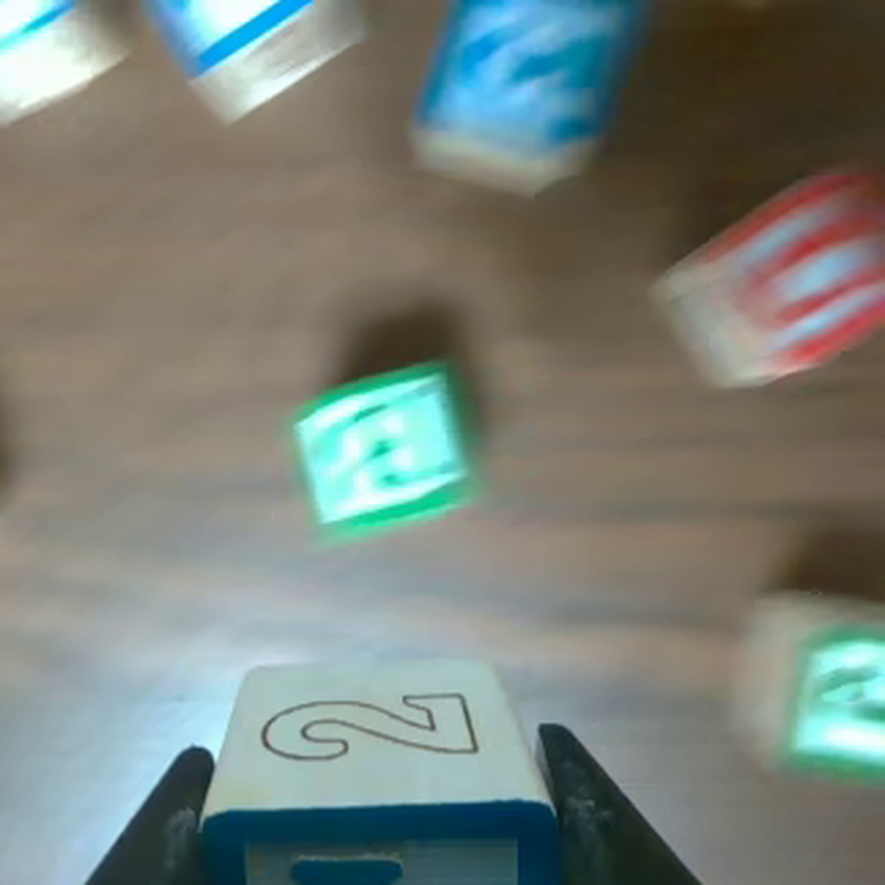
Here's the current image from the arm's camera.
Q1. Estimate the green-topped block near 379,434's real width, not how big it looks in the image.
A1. It measures about 3.4 centimeters.

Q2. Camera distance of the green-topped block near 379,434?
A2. I'd estimate 18.6 centimeters.

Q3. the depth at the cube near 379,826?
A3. 7.5 centimeters from the camera.

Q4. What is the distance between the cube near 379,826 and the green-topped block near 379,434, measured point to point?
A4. roughly 11.8 centimeters

